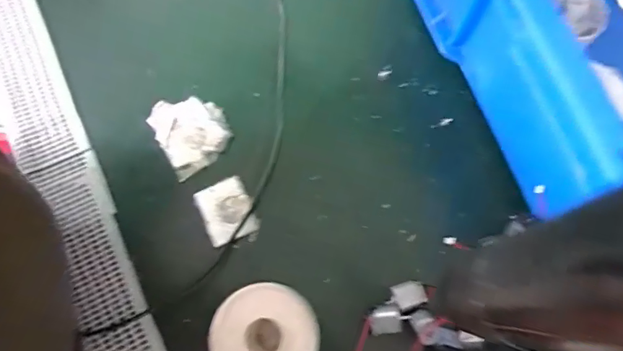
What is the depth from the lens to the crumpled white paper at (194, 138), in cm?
40.0
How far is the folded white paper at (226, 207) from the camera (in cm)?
38.2
